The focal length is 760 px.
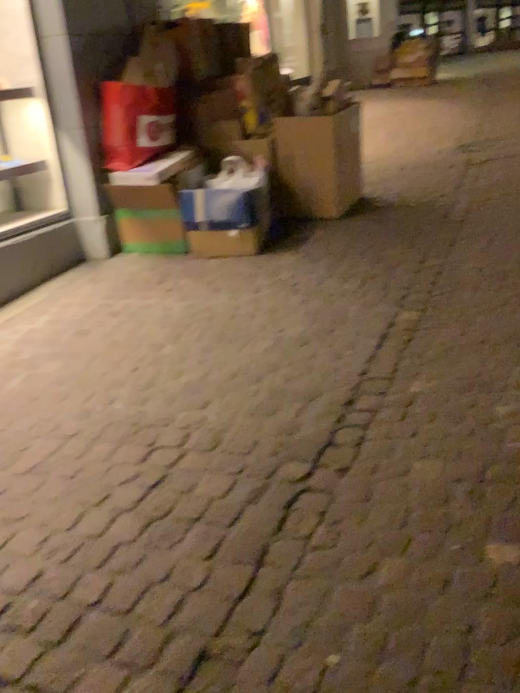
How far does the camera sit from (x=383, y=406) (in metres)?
2.56

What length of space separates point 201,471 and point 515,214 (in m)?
2.72

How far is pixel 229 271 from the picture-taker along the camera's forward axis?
13.3 feet

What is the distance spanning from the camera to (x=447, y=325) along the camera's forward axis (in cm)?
307

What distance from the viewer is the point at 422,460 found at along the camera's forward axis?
2.23m

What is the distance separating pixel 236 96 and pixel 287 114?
0.33 m

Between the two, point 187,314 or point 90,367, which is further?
point 187,314

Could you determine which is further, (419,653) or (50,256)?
(50,256)

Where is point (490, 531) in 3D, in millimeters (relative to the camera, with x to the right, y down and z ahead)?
(569, 458, 1880)

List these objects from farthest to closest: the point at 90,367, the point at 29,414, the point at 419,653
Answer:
the point at 90,367
the point at 29,414
the point at 419,653

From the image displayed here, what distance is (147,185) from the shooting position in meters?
4.27

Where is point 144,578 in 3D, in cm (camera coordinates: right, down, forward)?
(-29, 59, 196)

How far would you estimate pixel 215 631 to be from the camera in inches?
69.6

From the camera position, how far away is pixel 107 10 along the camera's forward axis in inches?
183

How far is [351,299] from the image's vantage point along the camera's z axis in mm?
3497

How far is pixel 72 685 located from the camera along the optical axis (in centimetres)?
168

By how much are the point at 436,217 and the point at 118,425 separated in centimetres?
261

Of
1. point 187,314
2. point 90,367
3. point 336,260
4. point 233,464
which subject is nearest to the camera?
point 233,464

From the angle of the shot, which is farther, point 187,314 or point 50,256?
point 50,256

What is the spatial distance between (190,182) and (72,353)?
1.51m

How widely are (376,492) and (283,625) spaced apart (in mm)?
522

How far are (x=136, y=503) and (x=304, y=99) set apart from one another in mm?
3300

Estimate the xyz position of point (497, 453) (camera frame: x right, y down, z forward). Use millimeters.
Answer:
(682, 306, 2177)
